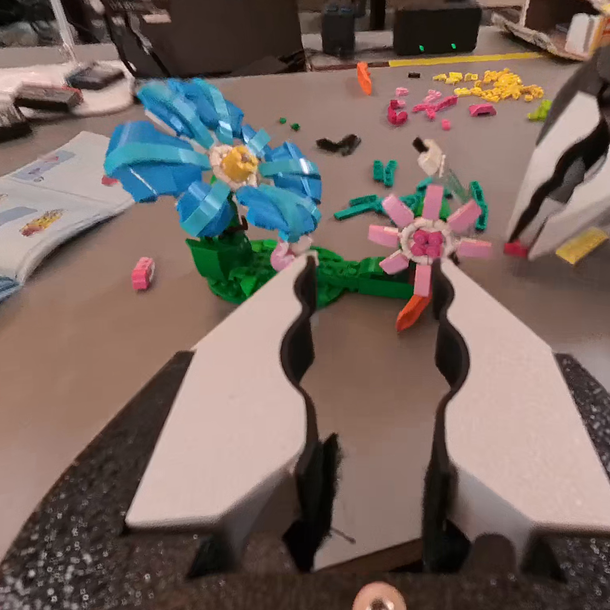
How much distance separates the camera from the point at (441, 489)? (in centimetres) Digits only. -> 7.6
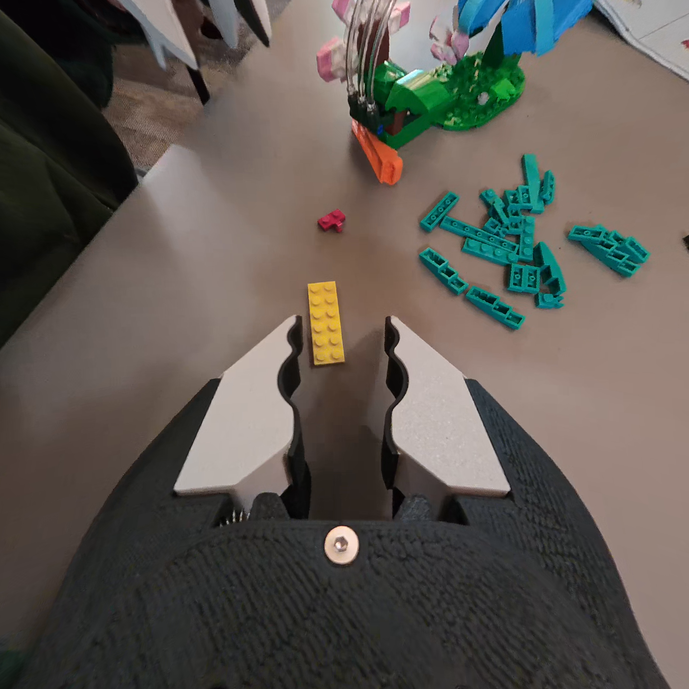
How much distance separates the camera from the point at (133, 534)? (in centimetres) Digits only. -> 5.5
